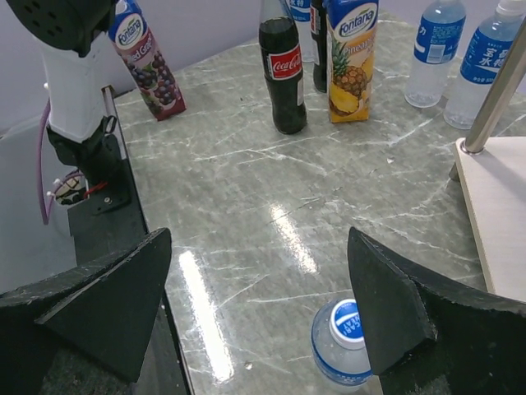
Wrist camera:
> To protect a centred gripper from the juice carton @ (351, 18), on which side should a bumper pad go, right or left?
Right
> If I pad the canvas so the juice carton @ (351, 18) ends up centred, which side needs no padding, left or right?
Left
